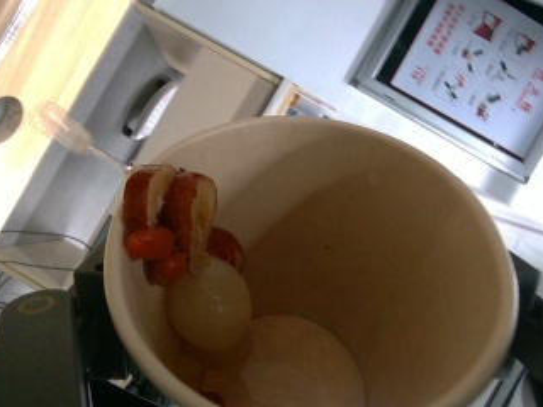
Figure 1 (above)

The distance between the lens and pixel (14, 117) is 0.3 m.
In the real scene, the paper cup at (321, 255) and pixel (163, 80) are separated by 2.1 m, point to point.
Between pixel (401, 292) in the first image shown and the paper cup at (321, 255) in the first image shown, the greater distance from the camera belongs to the paper cup at (321, 255) in the first image shown.
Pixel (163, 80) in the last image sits 2.0 m from the camera.
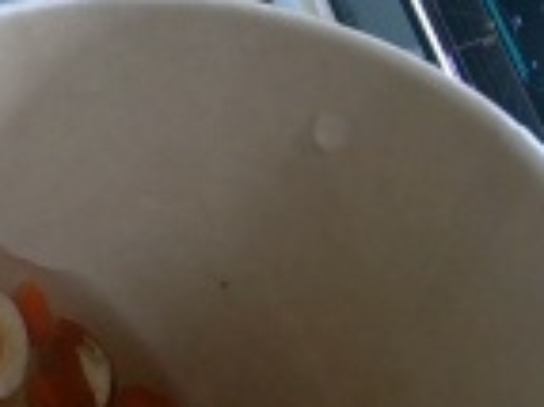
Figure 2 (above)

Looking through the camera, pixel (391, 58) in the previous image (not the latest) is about 1.4 m away.
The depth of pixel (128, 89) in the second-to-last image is 1.7 m.
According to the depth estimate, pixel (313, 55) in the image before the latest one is 1.4 m from the camera.
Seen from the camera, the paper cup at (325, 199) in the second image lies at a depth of 0.1 m.
